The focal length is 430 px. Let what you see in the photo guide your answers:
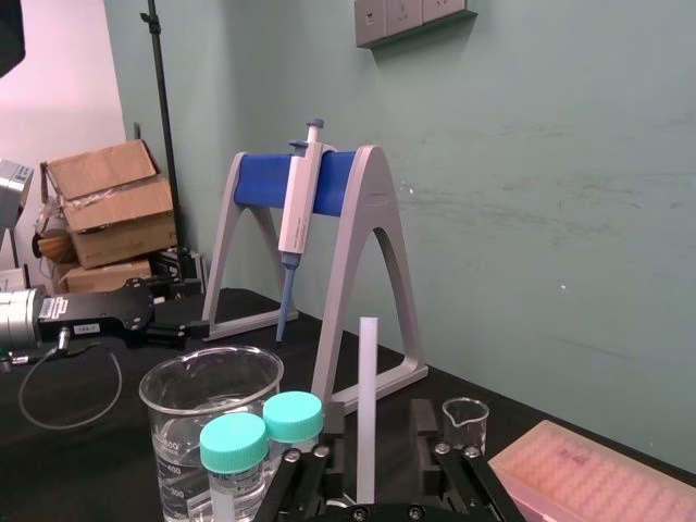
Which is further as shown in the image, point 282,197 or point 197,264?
point 197,264

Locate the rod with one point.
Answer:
[369, 393]

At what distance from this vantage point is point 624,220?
1.925 feet

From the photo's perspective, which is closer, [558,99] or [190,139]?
[558,99]

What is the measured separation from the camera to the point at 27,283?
1.372 metres

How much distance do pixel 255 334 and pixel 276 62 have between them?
79.1 cm

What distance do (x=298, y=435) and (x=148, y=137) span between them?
85.62 inches

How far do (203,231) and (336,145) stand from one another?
89.7cm

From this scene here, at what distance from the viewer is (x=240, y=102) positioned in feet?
4.271

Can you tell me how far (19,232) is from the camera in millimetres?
2125

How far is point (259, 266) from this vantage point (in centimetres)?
146.0

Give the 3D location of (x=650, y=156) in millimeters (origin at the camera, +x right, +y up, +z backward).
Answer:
(388, 145, -551)

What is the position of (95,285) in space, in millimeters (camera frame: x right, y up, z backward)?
(-970, -66, -1605)

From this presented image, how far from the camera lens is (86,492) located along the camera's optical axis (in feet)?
1.140

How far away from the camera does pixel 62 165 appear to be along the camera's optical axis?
157.4 cm

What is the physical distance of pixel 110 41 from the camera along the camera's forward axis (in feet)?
7.222

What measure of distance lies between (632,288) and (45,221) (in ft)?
6.102

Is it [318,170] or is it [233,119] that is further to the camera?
[233,119]
